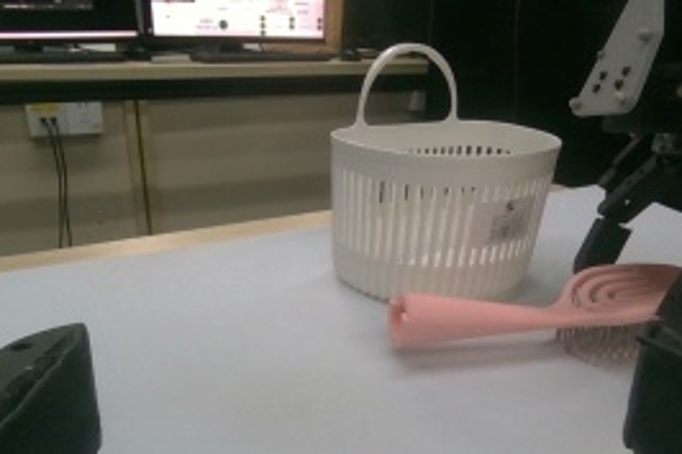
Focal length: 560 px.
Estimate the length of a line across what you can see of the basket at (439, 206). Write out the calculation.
Actual size ≈ 14.2 cm
Edge pixels: (332, 154), (543, 208)
Size in the image = sqrt((543 - 332)^2 + (208 - 154)^2) = 218 px
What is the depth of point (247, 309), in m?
0.361
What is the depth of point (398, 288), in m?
0.362
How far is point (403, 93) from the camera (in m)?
1.678
